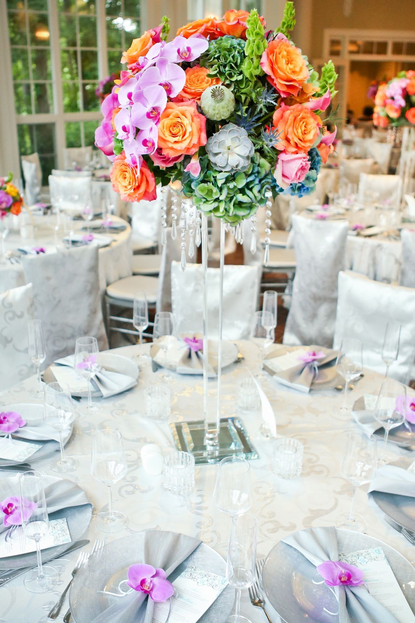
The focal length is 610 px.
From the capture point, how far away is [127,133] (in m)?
1.36

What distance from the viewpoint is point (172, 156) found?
1.31 metres

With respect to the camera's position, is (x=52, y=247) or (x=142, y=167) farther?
(x=52, y=247)

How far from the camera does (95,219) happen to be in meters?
4.61

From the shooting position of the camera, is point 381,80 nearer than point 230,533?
No

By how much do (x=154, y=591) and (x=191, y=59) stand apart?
1.08 metres

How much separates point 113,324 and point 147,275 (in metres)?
0.44

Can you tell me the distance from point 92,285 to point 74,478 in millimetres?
1612

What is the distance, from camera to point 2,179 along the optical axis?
354 centimetres

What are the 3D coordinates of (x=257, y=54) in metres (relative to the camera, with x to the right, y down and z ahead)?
(0.11, -0.54, 1.30)

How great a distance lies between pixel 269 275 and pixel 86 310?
2129 mm

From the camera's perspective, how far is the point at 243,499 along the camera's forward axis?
122 centimetres

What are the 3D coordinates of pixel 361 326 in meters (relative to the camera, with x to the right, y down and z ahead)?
(0.65, 0.07, 2.59)

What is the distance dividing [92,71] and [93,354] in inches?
263

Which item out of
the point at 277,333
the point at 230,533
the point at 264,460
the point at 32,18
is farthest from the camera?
the point at 32,18

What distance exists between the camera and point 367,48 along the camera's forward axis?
11.7 meters

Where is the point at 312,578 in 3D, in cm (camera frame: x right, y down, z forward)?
(21, 54, 124)

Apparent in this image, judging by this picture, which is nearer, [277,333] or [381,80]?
[277,333]

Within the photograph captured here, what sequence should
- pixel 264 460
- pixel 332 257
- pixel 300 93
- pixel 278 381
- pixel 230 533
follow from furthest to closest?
pixel 332 257 > pixel 278 381 > pixel 264 460 > pixel 300 93 > pixel 230 533

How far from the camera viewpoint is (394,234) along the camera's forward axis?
4.04m

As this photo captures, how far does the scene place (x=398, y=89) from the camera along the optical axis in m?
4.53

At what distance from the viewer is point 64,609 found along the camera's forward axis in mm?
1170

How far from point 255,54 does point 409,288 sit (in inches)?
55.3
